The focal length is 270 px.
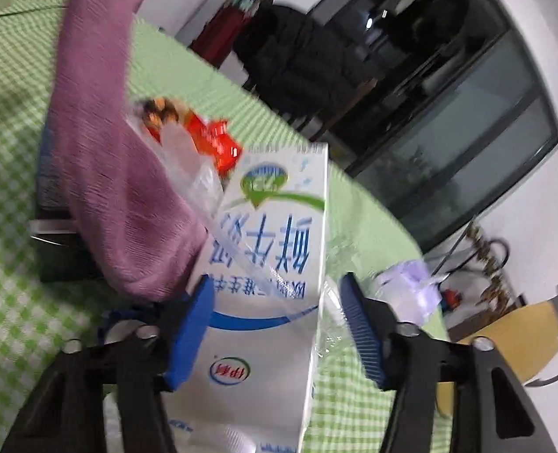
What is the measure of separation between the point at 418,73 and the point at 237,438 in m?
3.369

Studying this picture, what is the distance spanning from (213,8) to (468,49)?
240.7cm

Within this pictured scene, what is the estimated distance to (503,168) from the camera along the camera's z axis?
1.809 meters

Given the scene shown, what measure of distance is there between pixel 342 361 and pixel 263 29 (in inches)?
39.47

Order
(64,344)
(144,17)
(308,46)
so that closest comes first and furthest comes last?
(64,344)
(308,46)
(144,17)

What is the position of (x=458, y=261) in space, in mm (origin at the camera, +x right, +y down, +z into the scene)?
(1873, 394, 2390)

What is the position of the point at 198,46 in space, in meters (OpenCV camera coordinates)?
(-0.478, -1.059, 1.299)

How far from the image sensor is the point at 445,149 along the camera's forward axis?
1849 millimetres

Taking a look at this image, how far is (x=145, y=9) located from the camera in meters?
0.894

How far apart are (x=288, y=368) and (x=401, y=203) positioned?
7.905ft

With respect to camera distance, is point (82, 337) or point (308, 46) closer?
point (82, 337)

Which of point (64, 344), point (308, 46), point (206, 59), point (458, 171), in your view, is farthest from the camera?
point (458, 171)

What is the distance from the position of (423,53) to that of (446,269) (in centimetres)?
246.2

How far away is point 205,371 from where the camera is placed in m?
0.104

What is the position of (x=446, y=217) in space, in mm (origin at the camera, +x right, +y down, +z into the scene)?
(1610, -60, 2257)

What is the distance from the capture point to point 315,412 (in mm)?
202

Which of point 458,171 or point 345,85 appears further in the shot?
point 458,171

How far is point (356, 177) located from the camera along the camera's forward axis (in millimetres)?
2158

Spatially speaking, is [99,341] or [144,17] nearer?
[99,341]

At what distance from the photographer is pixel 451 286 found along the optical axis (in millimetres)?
2358

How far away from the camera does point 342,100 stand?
0.920 metres

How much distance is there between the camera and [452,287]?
7.662ft

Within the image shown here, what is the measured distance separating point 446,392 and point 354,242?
317 mm
